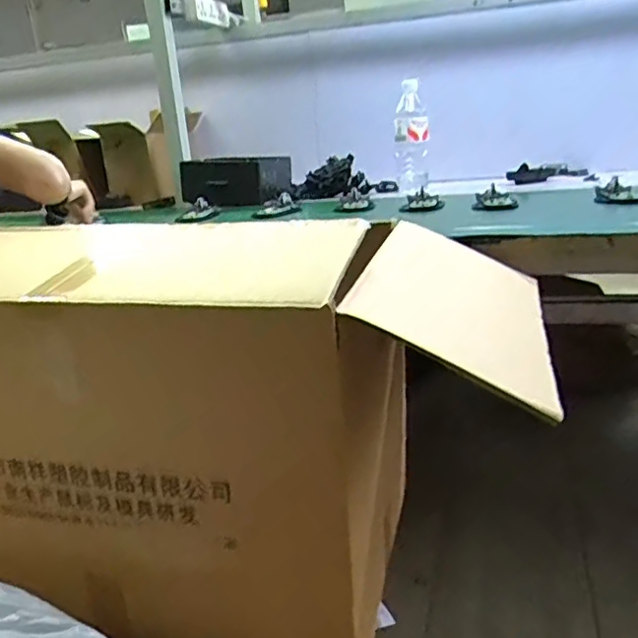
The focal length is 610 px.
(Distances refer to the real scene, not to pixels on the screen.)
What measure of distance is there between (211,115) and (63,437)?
121.4cm

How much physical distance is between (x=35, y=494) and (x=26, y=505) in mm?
23

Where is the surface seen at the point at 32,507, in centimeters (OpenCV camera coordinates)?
(-28.5, 18.8, 60.6)

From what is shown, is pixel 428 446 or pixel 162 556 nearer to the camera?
pixel 162 556

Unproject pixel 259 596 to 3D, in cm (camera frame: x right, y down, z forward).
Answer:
(-5.5, 25.5, 55.9)

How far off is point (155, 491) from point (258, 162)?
2.979ft

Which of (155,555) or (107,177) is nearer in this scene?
(155,555)

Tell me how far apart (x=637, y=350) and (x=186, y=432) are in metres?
1.86

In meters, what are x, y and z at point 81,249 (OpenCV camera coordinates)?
(-0.256, -0.075, 0.655)

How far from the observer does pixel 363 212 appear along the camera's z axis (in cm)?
112.9

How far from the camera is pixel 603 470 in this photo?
1.36 meters

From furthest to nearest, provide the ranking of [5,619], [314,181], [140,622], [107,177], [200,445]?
[107,177] > [314,181] > [140,622] > [200,445] > [5,619]

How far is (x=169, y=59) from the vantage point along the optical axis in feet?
4.29

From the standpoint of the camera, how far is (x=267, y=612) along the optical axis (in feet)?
1.86

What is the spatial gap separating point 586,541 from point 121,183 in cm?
130.6

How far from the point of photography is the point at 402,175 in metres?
1.33

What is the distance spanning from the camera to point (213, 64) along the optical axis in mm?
1551

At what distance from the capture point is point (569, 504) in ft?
4.18

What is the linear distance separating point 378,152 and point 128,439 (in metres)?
1.02

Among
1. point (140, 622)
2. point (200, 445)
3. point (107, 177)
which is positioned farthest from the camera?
point (107, 177)

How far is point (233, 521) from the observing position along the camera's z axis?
539mm

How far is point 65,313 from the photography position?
1.724 feet

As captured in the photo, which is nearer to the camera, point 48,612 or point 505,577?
point 48,612
